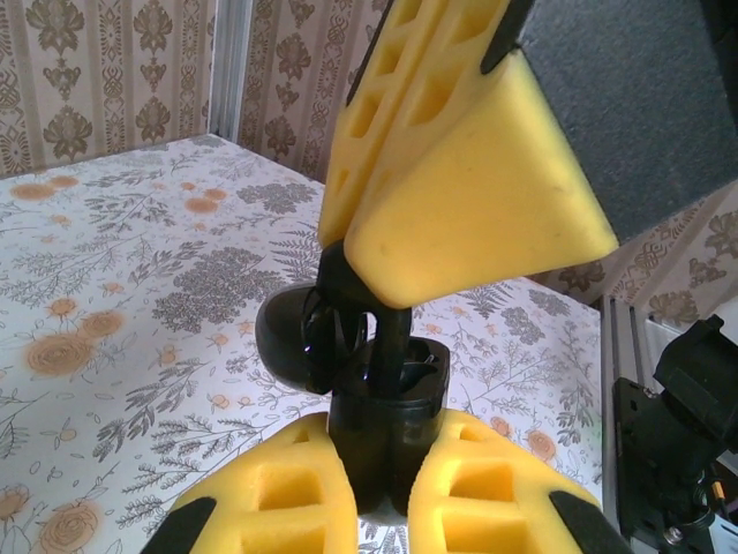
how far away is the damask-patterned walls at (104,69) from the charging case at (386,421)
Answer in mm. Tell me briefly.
Straight-line distance, the charging case at (386,421) to the damask-patterned walls at (104,69): 716 millimetres.
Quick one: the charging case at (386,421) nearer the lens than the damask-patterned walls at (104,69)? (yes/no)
yes
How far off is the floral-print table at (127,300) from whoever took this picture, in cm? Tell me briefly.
Measured from the camera, the floral-print table at (127,300) is 41.1 centimetres away.
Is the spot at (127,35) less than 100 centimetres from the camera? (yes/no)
yes
